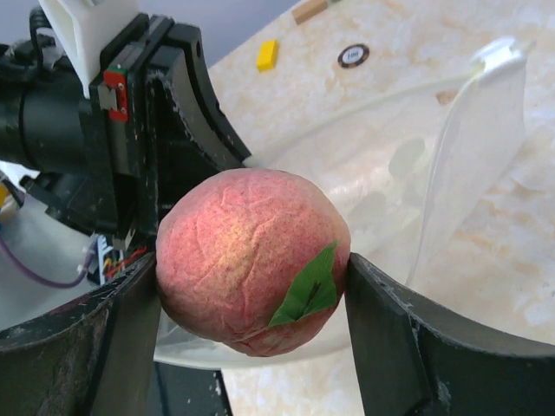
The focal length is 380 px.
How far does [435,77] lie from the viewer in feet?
1.320

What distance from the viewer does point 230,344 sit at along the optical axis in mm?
123

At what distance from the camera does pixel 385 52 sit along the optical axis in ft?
1.495

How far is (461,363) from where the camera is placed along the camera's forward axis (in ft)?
0.207

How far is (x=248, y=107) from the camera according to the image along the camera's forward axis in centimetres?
52.2

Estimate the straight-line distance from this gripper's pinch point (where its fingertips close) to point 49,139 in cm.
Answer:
10.6

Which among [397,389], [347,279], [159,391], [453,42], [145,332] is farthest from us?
[453,42]

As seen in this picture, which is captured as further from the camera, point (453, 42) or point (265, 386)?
point (453, 42)

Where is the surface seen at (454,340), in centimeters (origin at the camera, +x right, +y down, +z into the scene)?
(3.2, 2.4, 6.9)

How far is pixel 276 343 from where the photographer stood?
12.6cm

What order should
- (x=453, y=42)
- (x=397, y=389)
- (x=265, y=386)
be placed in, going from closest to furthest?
(x=397, y=389) < (x=265, y=386) < (x=453, y=42)

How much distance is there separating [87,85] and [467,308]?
0.286 metres

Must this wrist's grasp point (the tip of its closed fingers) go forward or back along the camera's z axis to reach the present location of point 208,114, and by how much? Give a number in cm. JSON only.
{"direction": "forward", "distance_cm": 3.5}

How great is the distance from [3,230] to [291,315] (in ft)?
2.415

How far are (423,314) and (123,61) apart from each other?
13.1 centimetres

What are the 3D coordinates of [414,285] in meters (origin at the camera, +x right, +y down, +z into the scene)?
(0.112, 0.064, 0.309)

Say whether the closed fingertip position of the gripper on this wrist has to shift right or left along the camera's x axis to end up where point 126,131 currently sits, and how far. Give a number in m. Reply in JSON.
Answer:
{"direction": "left", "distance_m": 0.052}

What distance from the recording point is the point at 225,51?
672 mm

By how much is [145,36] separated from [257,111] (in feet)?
1.153

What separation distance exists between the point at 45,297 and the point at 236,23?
1.739ft

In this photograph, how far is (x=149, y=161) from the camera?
170mm

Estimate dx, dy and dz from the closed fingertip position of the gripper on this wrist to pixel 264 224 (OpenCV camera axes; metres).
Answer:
(0.004, -0.016, -0.030)

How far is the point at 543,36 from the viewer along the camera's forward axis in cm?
37.1

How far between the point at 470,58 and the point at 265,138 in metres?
0.241

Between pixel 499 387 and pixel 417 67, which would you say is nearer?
pixel 499 387

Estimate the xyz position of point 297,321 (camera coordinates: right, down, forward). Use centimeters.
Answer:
(0.6, 3.7, 12.3)
